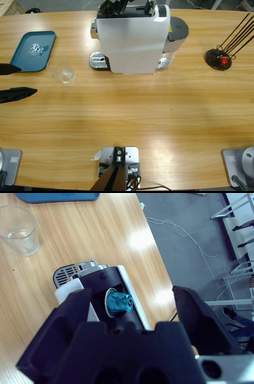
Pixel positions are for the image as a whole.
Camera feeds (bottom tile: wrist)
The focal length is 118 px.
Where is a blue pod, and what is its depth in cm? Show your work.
Location: (118, 304)
Endpoints: (104, 304), (132, 298)
Size in the image = sqrt((132 - 104)^2 + (304 - 298)^2) = 29 px
True size: about 3.4 cm
Distance from the camera = focal length * true size / size in the image = 118 * 3.4 / 29 = 13.8 cm
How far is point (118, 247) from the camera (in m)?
0.415
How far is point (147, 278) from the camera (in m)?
0.460
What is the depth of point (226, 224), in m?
2.760
